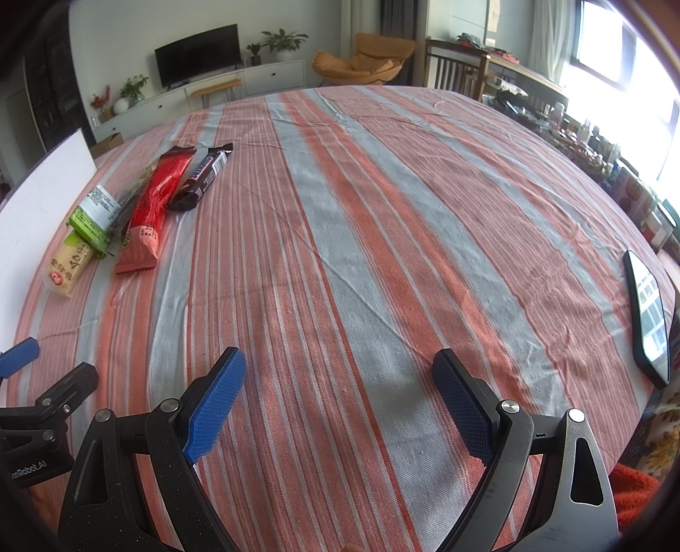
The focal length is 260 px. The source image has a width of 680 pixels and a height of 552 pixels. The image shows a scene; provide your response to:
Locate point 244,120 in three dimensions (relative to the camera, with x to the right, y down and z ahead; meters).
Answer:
(-0.141, -0.246, 0.329)

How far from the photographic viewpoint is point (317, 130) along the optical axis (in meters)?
0.284

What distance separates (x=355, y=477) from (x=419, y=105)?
521 mm

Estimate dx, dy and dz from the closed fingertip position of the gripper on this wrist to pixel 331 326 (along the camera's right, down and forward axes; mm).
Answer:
(-4, -14, 0)

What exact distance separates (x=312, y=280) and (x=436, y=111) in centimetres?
40.8

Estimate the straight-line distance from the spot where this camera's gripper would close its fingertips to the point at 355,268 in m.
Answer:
0.050

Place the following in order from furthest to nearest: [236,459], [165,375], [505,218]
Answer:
[505,218] > [165,375] > [236,459]

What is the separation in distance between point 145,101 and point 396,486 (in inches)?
123.24

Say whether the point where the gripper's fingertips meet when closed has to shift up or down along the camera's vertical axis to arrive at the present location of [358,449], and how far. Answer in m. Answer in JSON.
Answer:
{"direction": "down", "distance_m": 0.034}

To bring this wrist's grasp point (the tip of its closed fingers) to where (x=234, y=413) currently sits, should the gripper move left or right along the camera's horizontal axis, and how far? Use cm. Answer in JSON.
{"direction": "left", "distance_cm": 4.7}

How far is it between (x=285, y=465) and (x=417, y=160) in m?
0.269

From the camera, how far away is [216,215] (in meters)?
0.186

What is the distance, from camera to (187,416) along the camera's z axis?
0.063 meters

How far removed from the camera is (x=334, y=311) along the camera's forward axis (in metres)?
0.135

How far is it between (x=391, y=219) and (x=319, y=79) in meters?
2.803

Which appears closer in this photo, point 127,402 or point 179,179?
point 127,402

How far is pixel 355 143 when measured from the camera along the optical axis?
258 millimetres

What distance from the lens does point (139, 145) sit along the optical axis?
1.112ft

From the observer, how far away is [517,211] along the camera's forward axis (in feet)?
0.624

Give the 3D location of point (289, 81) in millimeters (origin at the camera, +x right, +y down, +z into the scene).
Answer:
(-471, -1994, 2030)

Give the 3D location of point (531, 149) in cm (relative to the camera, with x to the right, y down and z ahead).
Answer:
(31.9, -21.6, 30.1)

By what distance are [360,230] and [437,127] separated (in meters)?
0.264

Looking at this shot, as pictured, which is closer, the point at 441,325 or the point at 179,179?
the point at 441,325

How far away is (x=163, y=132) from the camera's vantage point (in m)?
0.358

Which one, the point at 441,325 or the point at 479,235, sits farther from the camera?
the point at 479,235

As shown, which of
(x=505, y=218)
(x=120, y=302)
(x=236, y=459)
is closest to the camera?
(x=236, y=459)

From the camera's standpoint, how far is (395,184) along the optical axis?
20.6 centimetres
